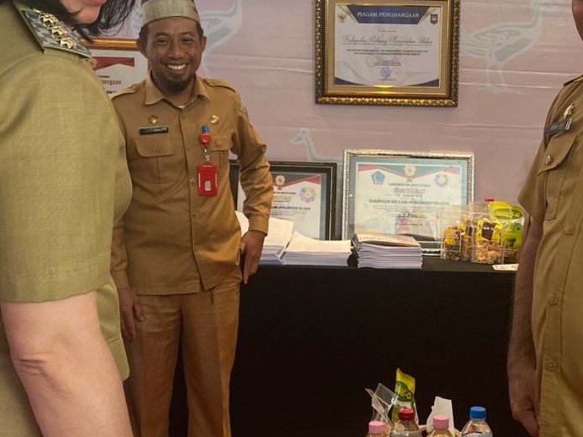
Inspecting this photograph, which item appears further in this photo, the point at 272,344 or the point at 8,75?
the point at 272,344

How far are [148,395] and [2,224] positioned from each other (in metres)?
2.53

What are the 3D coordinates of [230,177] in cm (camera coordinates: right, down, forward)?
(-25, -17, 403)

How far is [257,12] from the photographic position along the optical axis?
402 centimetres

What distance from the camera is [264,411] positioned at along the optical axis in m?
3.69

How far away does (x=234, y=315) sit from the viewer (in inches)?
139

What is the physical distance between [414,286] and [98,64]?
1.60 metres

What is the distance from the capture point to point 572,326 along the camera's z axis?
1805 millimetres

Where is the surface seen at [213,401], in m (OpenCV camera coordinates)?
(-0.28, 0.68, 3.48)

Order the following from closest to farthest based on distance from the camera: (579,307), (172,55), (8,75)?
1. (8,75)
2. (579,307)
3. (172,55)

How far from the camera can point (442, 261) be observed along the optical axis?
12.2ft

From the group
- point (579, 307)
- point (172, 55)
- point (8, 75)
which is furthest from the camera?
point (172, 55)

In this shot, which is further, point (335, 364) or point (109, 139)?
point (335, 364)

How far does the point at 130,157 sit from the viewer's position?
3.46 m

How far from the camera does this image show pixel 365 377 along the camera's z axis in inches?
142

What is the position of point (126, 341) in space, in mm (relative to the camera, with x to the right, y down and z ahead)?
(-592, 450, 3470)

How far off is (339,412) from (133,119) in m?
1.37

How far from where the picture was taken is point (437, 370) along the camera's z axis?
358 centimetres

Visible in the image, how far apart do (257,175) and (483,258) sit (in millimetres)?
970

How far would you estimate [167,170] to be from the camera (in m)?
3.45

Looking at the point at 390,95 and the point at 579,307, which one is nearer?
the point at 579,307

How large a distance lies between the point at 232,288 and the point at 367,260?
0.54m

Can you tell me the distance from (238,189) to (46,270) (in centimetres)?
304
